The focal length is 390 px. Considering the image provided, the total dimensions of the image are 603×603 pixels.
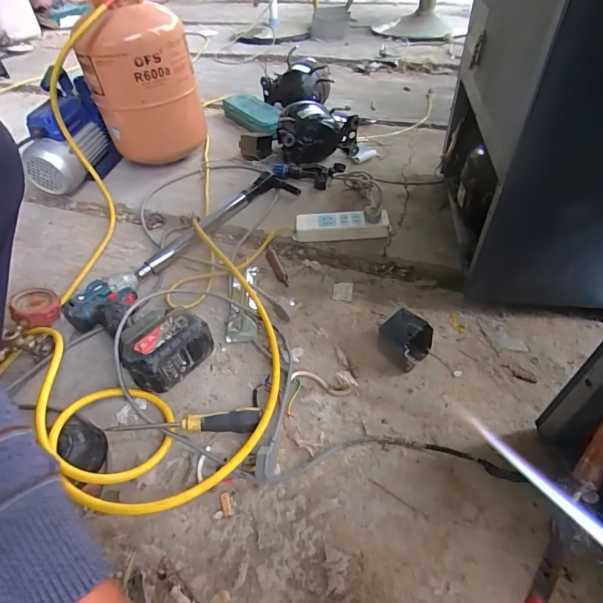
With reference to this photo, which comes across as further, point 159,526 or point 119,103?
point 119,103

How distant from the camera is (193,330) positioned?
56.2 centimetres

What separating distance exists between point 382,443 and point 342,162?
0.723 metres

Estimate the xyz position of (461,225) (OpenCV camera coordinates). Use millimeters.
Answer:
(304, -144, 735)

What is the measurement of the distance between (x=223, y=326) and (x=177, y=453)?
22.2 centimetres

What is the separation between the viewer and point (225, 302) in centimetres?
68.2

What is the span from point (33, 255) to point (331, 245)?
0.641 m

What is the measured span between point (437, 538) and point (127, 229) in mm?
830

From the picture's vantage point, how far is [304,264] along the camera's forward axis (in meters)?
0.754

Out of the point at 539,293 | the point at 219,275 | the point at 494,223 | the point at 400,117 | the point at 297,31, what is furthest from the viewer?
the point at 297,31

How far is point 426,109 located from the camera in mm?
1159

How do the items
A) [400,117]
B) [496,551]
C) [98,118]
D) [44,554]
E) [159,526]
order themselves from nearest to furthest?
1. [44,554]
2. [496,551]
3. [159,526]
4. [98,118]
5. [400,117]

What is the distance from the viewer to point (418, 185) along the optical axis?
2.816 feet

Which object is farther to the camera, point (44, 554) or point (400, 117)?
point (400, 117)

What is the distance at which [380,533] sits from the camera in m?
0.438

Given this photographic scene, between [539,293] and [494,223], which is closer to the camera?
[494,223]

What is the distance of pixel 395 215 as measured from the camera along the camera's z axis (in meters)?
0.808

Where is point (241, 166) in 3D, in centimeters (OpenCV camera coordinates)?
(-15.2, -34.3, 98.7)

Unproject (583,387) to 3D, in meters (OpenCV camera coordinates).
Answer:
(0.287, 0.087, 0.393)

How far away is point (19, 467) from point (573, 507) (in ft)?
1.227

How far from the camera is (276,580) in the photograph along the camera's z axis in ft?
1.382

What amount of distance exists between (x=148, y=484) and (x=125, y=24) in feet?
2.804

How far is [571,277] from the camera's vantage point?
0.560m
